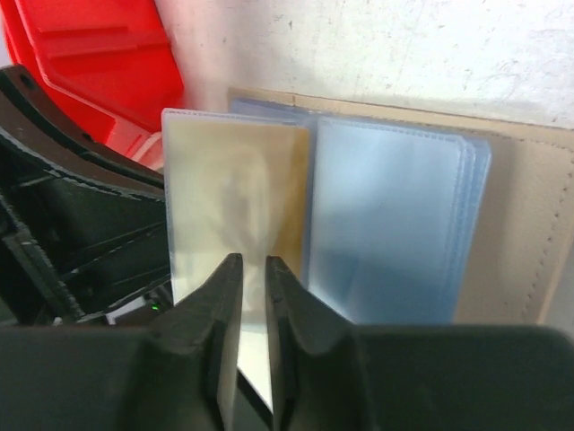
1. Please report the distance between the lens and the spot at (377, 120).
~12.3 centimeters.
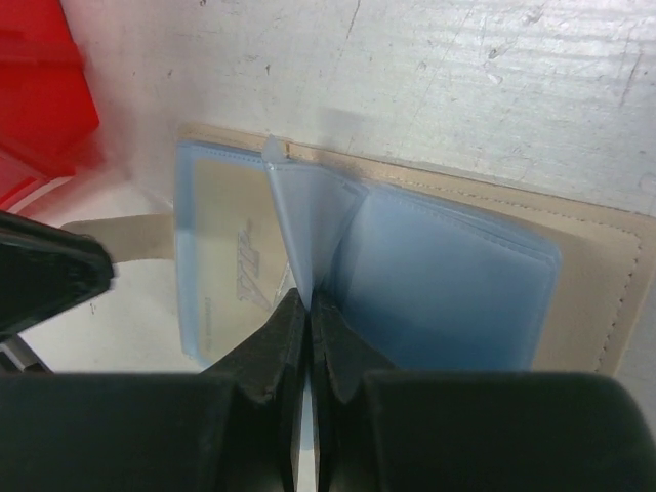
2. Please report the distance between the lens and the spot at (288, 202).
~12.8 centimeters.
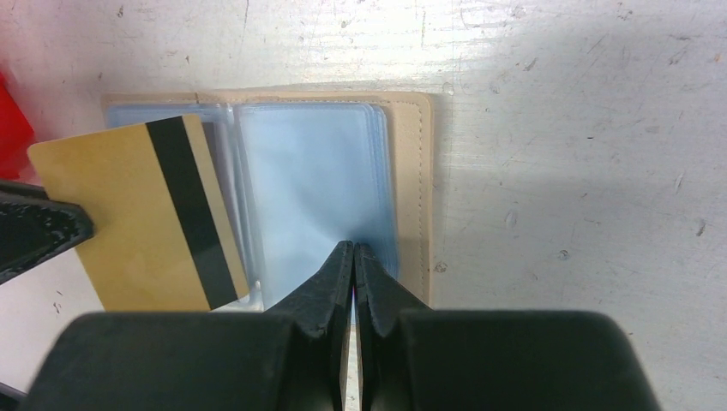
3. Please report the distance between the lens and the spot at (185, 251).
~15.1 centimeters.
